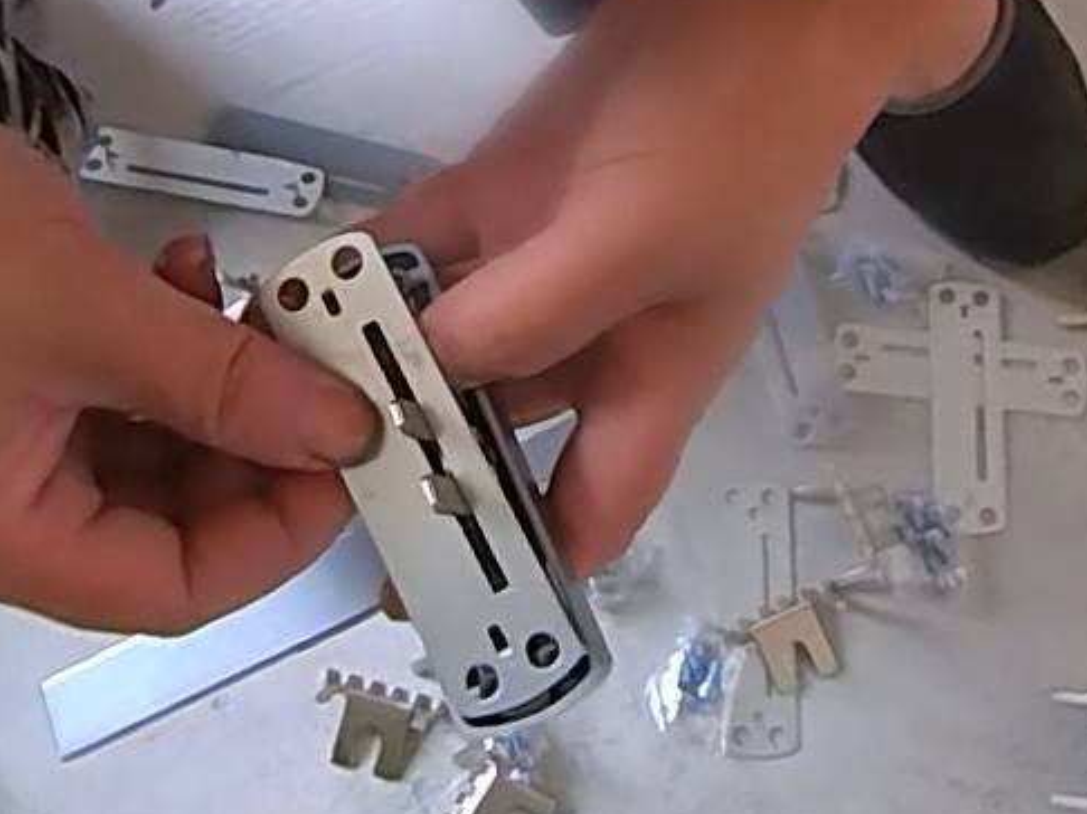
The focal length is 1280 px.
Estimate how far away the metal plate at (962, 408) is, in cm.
48.4
